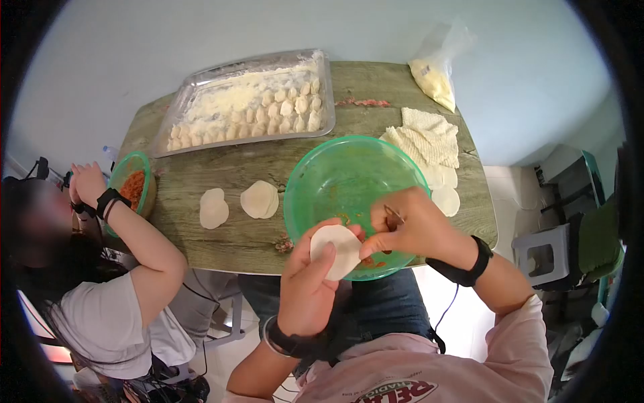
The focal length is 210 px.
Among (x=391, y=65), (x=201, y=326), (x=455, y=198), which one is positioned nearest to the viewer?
(x=455, y=198)

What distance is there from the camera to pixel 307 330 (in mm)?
185

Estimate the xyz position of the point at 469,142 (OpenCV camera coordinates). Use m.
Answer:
(0.400, -0.135, 0.423)

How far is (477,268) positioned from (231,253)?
1.306ft

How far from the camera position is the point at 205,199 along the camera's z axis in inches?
15.87

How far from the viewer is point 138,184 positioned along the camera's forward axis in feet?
1.32

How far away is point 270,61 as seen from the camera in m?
0.53

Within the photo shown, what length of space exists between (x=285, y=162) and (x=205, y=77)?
1.509 ft

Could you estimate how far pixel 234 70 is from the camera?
534mm

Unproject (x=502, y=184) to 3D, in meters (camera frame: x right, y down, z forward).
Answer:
(1.418, -0.067, 1.101)

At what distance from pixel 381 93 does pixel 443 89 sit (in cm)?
19.0

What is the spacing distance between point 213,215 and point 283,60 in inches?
19.17

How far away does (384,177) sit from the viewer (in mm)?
388

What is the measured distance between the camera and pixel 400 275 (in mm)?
495

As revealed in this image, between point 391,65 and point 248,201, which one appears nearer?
point 248,201

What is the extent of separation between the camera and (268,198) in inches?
15.42

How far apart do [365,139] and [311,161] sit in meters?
0.11

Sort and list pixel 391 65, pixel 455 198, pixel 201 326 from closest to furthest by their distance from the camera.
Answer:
pixel 455 198, pixel 201 326, pixel 391 65

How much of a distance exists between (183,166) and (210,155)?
0.09 metres

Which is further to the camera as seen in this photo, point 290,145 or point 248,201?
point 290,145

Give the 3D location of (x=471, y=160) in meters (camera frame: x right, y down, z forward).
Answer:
(0.386, -0.083, 0.406)

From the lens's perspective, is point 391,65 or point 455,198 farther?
point 391,65

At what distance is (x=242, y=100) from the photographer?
50.3cm
